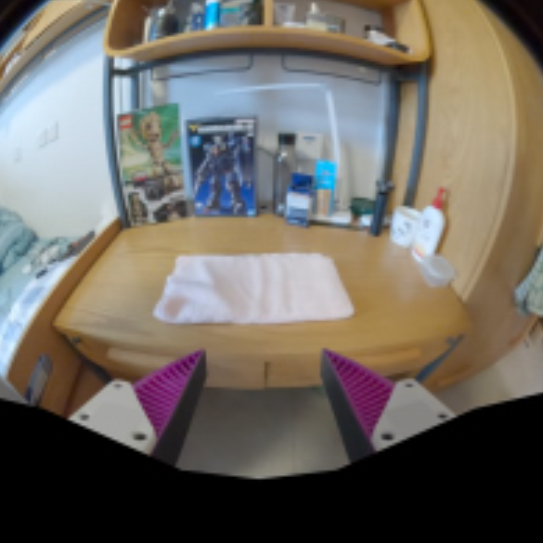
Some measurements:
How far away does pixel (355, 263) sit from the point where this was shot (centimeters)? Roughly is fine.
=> Approximately 56 centimeters
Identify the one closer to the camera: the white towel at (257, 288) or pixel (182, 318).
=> Pixel (182, 318)
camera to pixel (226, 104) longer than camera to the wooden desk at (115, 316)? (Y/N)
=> Y
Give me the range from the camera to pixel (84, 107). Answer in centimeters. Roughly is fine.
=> Approximately 58 centimeters
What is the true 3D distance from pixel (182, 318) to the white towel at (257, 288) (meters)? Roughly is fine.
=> Approximately 0.15 meters
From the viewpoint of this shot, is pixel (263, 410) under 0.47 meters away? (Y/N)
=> N
